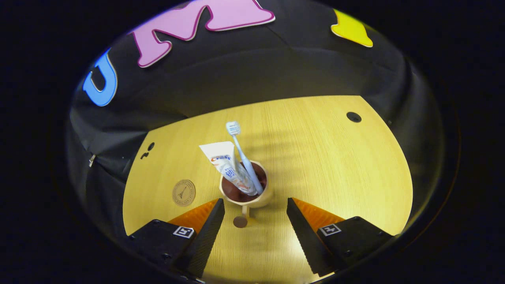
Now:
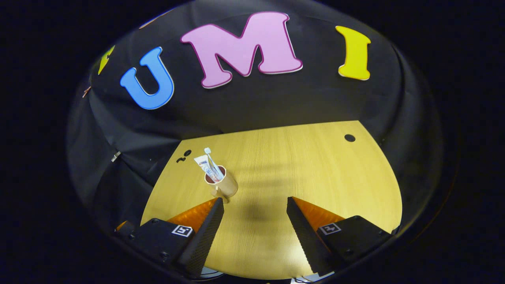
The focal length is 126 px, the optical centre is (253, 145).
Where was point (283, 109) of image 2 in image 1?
[253, 77]
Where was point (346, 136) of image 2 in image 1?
[349, 114]
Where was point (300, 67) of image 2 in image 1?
[272, 18]
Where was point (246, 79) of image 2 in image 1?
[190, 43]
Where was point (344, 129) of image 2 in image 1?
[344, 106]
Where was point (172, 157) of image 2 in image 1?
[138, 152]
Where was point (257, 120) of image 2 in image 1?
[221, 96]
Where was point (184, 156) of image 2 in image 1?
[147, 150]
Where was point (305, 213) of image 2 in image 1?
on the gripper
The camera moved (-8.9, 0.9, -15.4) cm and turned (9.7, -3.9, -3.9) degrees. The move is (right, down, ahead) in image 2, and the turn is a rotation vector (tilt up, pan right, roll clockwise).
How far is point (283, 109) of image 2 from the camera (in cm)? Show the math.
Match in image 1: (253, 77)
Lens distortion: too large to triangulate
Estimated depth ≈ 50.6 cm
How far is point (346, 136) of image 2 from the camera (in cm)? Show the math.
Match in image 1: (349, 114)
Lens distortion: too large to triangulate
Estimated depth ≈ 45.7 cm
